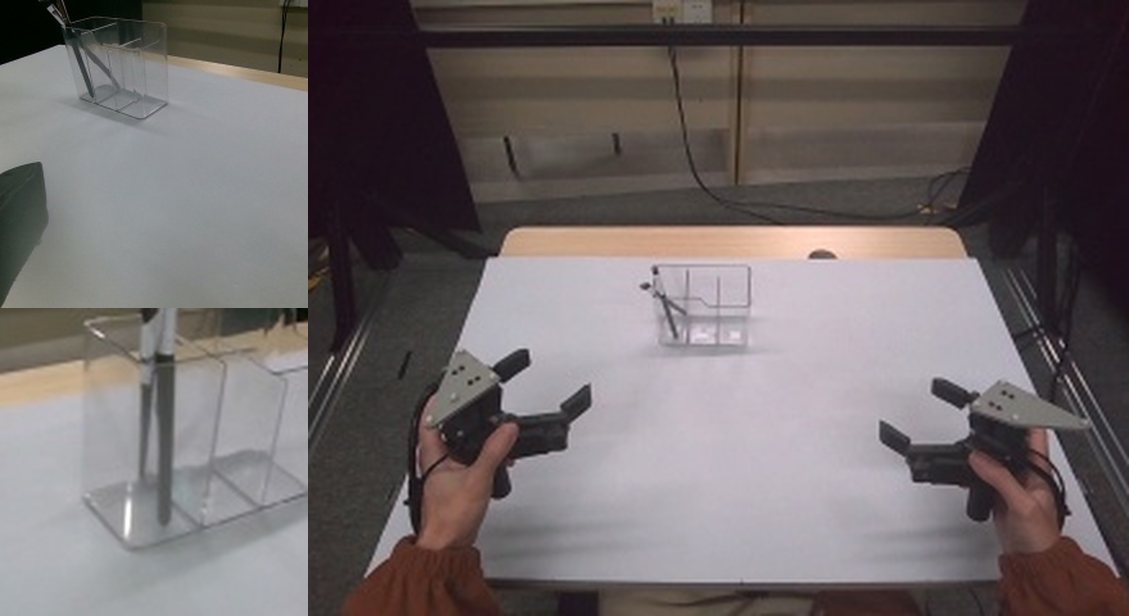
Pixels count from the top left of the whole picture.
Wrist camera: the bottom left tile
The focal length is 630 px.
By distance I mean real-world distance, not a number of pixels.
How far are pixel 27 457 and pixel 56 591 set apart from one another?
0.389 ft

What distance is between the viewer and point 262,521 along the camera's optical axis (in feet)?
1.136

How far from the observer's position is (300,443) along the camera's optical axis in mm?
342

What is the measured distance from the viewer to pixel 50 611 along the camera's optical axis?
27.5 centimetres

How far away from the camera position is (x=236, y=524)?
34.2cm

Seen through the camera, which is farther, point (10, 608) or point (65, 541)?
point (65, 541)

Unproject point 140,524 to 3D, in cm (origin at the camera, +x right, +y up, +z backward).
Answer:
(-0.6, -3.1, -30.9)

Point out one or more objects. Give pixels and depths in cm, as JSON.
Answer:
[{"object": "organizer", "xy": [231, 422], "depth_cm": 30.3}]

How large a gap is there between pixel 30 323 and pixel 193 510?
145.2 centimetres

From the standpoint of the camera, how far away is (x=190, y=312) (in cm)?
33.4

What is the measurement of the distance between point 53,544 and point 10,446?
10.1 cm

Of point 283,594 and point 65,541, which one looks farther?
point 65,541

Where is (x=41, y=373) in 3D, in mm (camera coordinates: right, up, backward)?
(-97, 77, -545)

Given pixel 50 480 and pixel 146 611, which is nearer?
pixel 146 611

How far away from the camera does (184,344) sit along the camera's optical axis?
33.4 cm

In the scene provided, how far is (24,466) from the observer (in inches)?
14.74

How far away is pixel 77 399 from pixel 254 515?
0.169 metres

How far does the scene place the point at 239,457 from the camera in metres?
0.320
